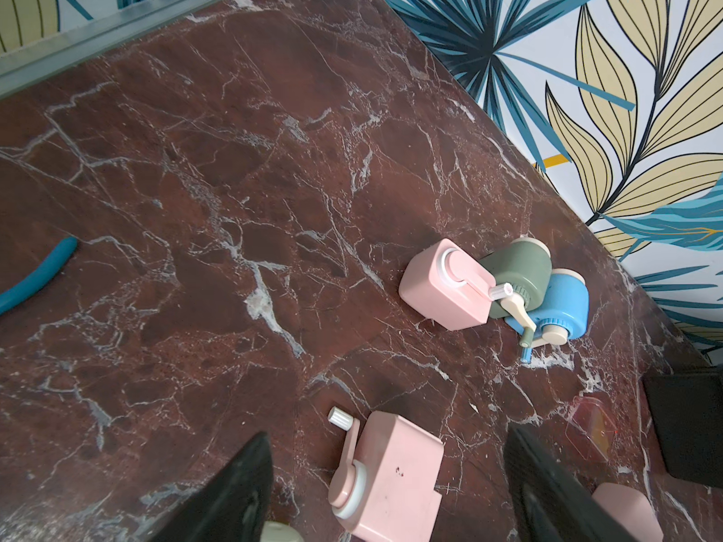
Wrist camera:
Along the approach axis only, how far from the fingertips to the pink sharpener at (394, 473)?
0.07 m forward.

